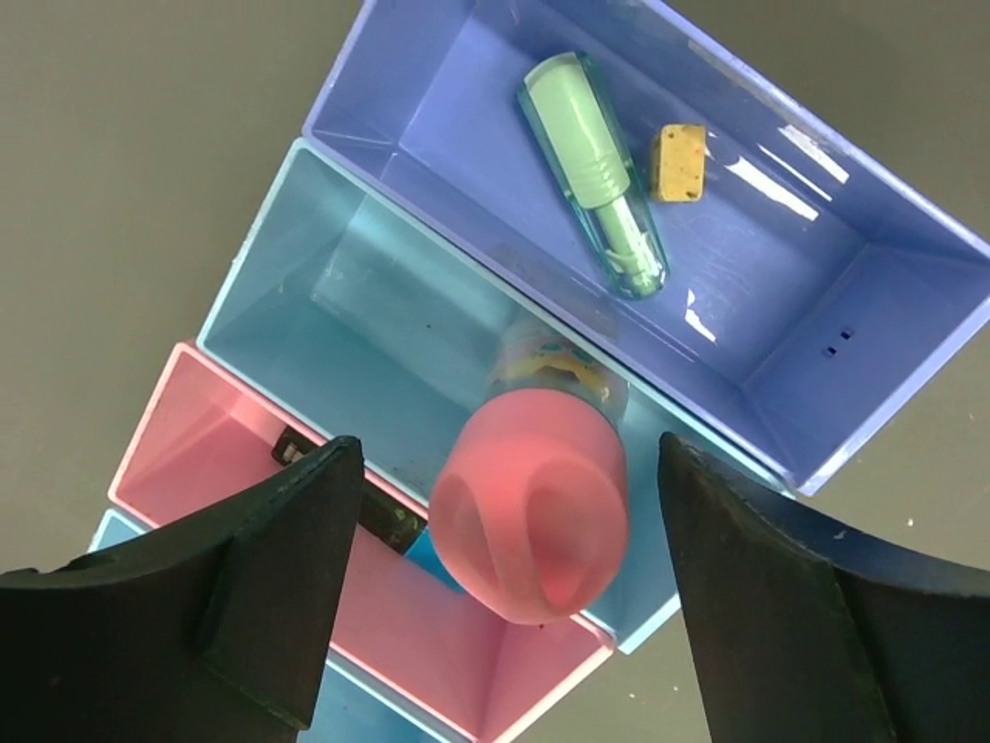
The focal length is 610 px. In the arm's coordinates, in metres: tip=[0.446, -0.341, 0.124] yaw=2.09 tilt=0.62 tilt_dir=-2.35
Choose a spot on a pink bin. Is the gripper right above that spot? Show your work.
Pink bin: at (483, 674)
Where the gripper would land: (506, 450)
Offset right in the picture: about -0.023 m
Offset up in the picture: about -0.126 m
Picture right, in the arm's axes = (cos(yaw), sin(yaw)) = (cos(2.09), sin(2.09)) = (-0.496, 0.868)
Picture up, in the arm's axes = (-sin(yaw), cos(yaw)) = (-0.868, -0.496)
Move = offset right * picture right + offset up * picture up = -0.023 * (-0.496, 0.868) + (-0.126) * (-0.868, -0.496) = (0.121, 0.043) m
Goal = tip + move = (0.446, -0.341) + (0.121, 0.043) = (0.567, -0.298) m
Distance to move = sqrt(0.121^2 + 0.043^2) = 0.128 m
Lined up (within 0.02 m)? 0.128 >= 0.02, so no
